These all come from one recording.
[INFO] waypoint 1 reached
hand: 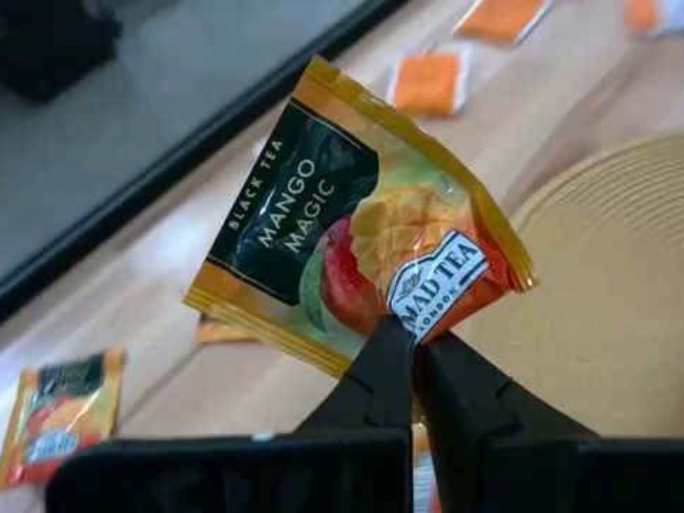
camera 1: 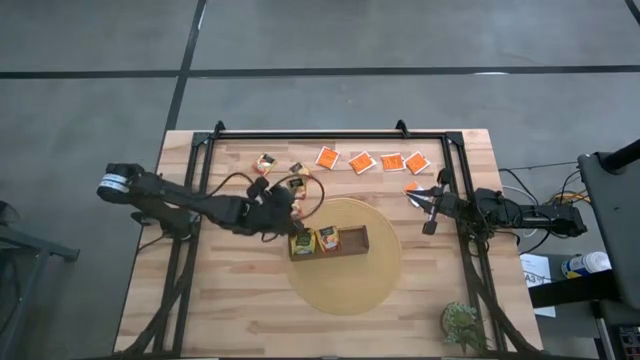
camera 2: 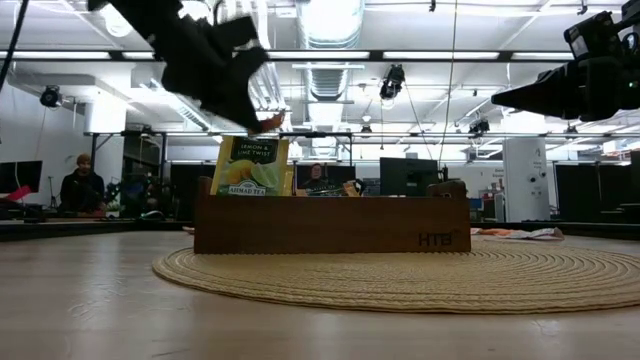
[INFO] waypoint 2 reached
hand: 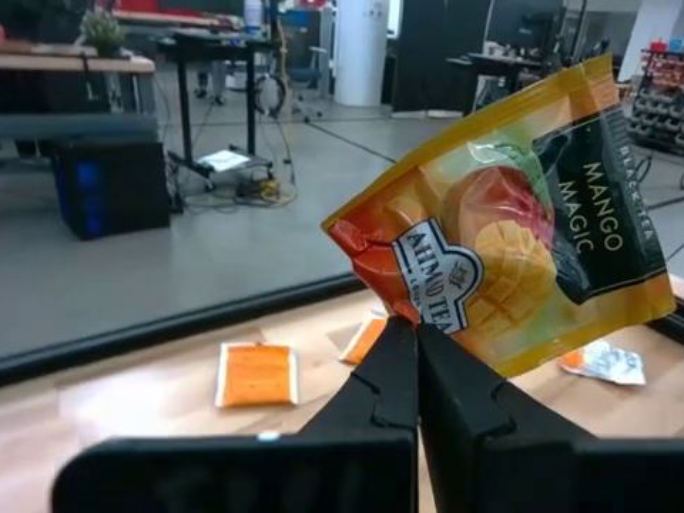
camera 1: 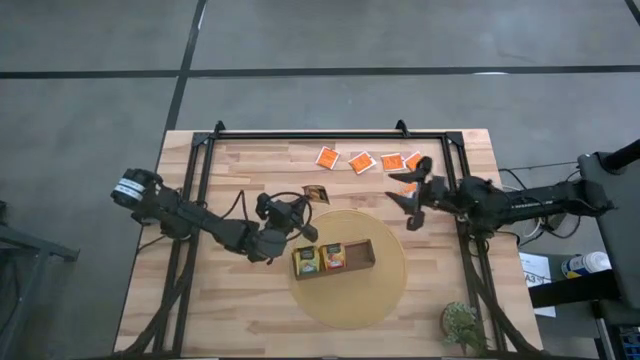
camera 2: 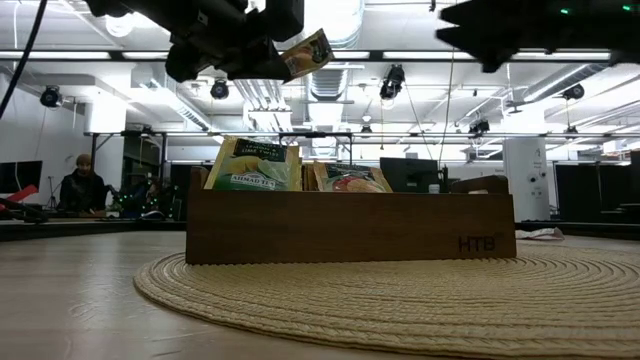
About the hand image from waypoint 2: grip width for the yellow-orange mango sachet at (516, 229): 73 mm
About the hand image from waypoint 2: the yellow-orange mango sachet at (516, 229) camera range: 119 mm
